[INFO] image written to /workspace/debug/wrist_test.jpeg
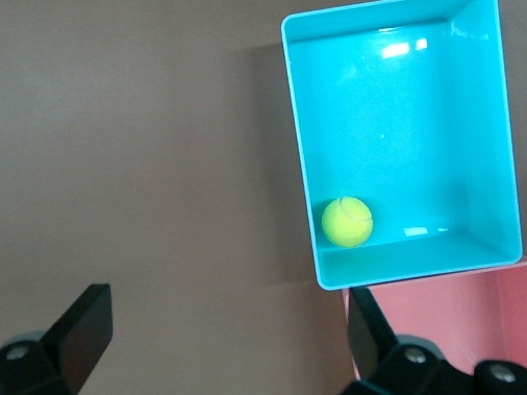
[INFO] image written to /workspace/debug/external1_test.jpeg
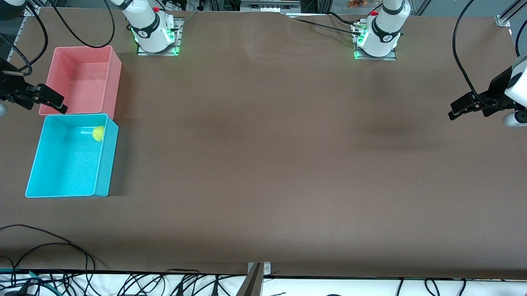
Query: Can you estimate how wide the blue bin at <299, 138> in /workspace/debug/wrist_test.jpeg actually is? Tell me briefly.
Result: The physical width of the blue bin at <299, 138> in /workspace/debug/wrist_test.jpeg comes out to 10.1 inches.
